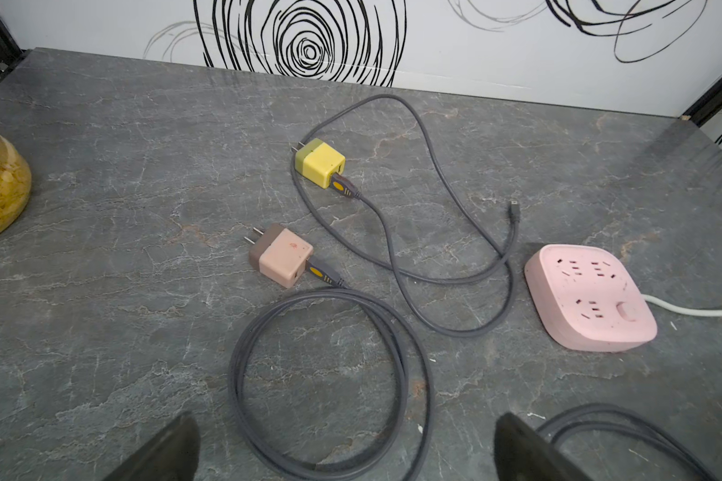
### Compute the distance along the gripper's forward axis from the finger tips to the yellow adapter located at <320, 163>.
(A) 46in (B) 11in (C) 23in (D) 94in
B

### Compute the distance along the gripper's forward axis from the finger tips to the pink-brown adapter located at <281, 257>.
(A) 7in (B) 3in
A

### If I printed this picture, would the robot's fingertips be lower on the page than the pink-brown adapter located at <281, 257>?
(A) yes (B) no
A

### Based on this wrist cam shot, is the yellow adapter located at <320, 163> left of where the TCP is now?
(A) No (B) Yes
B

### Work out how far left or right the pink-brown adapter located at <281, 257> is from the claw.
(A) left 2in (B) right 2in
A

